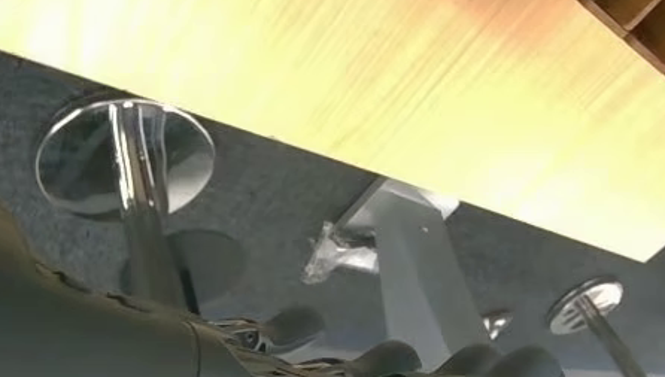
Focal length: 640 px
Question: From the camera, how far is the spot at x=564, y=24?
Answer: It's roughly 14.1 inches from the lens.

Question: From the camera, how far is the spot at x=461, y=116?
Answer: It's roughly 15.2 inches from the lens.

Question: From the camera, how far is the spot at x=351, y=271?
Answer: It's roughly 68.4 inches from the lens.

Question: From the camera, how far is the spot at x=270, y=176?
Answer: It's roughly 56.0 inches from the lens.

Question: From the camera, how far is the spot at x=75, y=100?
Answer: It's roughly 45.5 inches from the lens.

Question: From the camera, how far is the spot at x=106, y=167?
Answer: It's roughly 49.6 inches from the lens.

